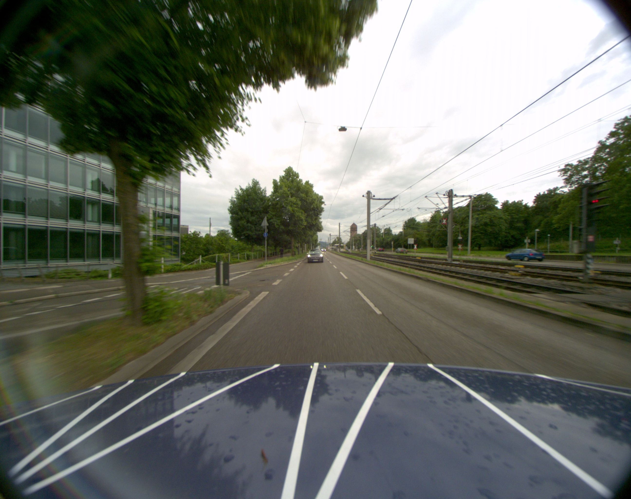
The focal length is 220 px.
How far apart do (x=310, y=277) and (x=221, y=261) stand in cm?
1097

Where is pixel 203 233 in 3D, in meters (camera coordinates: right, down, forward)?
(-31.93, -5.22, 62.32)

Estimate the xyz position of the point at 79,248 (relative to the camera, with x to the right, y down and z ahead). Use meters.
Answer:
(-27.70, -0.39, 25.82)

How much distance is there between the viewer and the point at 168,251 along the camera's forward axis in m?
4.12

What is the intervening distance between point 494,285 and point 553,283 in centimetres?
256

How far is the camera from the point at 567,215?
2876 centimetres

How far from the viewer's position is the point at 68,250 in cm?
2244

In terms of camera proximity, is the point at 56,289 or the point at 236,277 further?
the point at 236,277

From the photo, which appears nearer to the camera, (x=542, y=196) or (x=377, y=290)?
(x=377, y=290)

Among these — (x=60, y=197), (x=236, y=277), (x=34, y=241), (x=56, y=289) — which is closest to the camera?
(x=56, y=289)

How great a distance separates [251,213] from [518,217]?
219ft

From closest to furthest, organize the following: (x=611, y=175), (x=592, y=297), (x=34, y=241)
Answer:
(x=592, y=297) → (x=34, y=241) → (x=611, y=175)

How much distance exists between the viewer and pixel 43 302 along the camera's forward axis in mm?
7733

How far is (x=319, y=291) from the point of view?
8376mm

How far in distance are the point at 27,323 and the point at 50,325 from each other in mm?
833

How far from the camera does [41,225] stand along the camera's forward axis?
67.2 feet

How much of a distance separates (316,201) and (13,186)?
28.8 m

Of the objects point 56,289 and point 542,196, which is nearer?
point 56,289

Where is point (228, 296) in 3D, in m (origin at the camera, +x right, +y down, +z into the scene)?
(-2.86, 1.45, 7.20)

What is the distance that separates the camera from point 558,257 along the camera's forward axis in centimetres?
2459

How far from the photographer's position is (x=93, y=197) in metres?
24.5

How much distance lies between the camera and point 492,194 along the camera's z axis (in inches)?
2225

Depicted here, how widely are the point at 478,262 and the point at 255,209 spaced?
27677 mm
